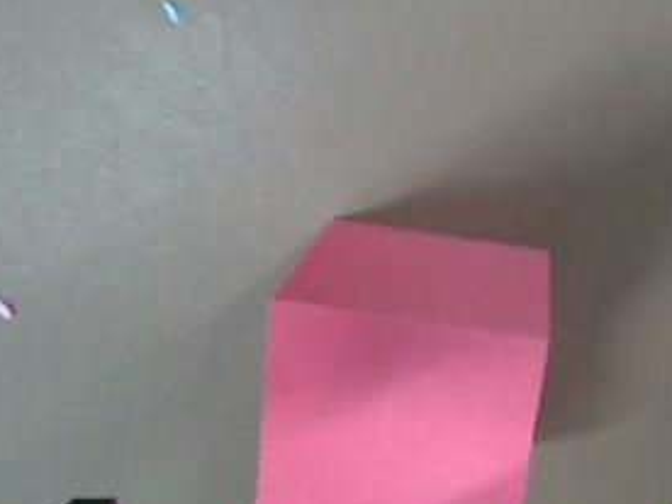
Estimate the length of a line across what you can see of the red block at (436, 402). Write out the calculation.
Physical span ≈ 5.8 cm
Edge pixels: (265, 376), (537, 418)
Apparent span = √((537 − 265)² + (418 − 376)²) = 275 px
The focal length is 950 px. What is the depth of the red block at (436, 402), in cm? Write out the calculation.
Depth = focal length × physical span ÷ apparent span = 950 × 5.8 ÷ 275 = 20.0 cm
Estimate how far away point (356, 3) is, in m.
0.239
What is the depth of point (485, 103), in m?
0.244
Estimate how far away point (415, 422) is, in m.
0.201
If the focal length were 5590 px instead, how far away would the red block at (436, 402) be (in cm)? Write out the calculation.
Depth = focal length × physical span ÷ apparent span = 5590 × 5.8 ÷ 275 = 117.9 cm
